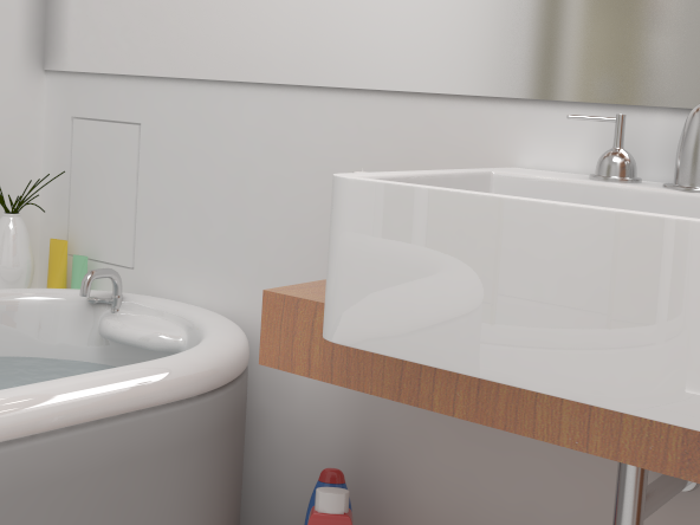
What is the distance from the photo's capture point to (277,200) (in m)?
2.13

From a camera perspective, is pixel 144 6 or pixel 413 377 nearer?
pixel 413 377

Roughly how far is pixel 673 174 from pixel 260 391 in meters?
0.97

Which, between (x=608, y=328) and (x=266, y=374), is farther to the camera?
(x=266, y=374)

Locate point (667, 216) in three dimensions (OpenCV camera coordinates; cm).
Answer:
(33, -5, 110)

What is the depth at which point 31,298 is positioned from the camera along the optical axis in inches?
88.3

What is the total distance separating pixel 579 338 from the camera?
1.17m

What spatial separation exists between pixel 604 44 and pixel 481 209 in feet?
1.95

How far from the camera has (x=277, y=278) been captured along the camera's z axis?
214 centimetres

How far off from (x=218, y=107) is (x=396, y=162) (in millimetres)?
466

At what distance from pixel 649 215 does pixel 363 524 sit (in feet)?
3.75

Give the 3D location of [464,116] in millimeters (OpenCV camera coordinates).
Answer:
(203, -260, 1855)

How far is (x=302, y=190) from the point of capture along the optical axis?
208cm

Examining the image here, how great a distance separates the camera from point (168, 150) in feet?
7.54

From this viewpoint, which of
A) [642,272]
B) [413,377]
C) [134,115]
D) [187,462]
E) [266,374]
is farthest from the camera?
[134,115]

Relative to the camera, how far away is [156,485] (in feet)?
5.70

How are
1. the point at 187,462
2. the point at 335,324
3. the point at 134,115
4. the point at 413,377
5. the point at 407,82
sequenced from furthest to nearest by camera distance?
the point at 134,115 > the point at 407,82 > the point at 187,462 > the point at 413,377 > the point at 335,324

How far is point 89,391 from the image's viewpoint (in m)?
1.62

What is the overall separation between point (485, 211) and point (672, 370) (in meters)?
0.27

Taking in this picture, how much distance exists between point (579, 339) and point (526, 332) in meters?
0.06

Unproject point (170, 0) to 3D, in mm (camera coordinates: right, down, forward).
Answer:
(-390, -569, 2242)

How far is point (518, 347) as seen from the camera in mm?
1219
